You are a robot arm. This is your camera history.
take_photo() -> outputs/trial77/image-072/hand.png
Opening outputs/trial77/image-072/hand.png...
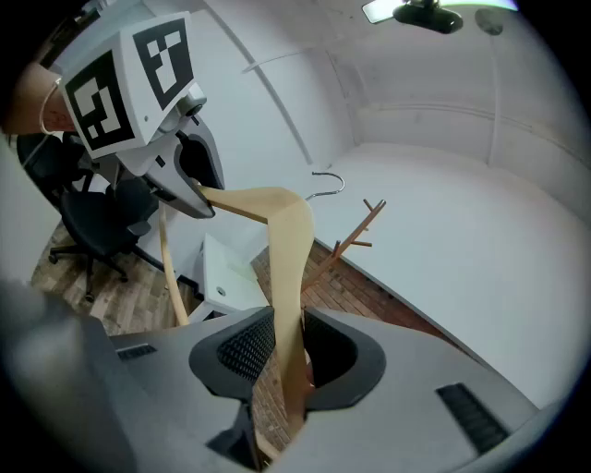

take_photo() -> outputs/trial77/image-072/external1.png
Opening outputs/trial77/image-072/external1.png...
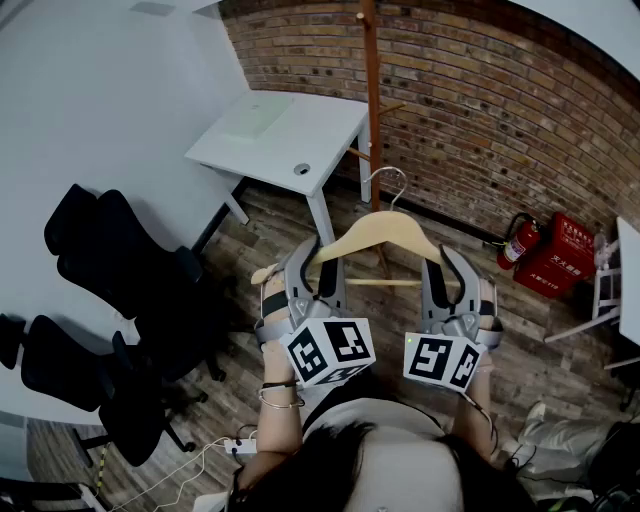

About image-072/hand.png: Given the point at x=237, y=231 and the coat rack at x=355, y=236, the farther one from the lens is the point at x=237, y=231.
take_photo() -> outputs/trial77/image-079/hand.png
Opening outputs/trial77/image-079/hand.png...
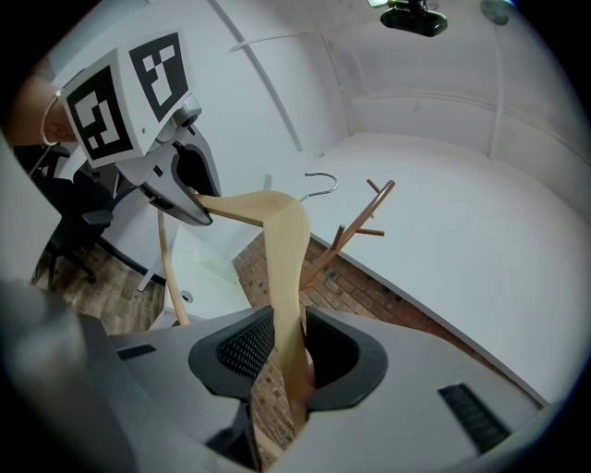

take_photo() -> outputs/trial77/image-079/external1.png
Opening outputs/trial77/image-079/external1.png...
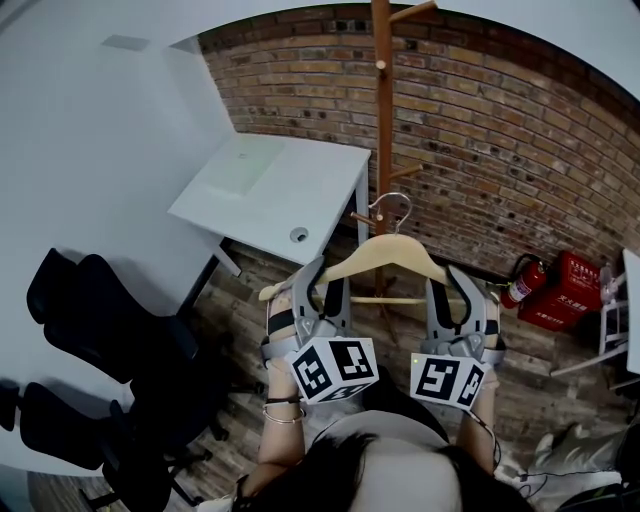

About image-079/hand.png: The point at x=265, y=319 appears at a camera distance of 0.089 m.
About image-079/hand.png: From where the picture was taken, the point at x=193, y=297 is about 0.497 m away.
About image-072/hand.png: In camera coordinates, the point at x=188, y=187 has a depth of 0.111 m.
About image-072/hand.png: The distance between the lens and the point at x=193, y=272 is 1.211 m.
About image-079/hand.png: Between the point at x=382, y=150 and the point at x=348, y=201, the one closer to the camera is the point at x=348, y=201.
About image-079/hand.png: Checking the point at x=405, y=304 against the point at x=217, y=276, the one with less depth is the point at x=405, y=304.
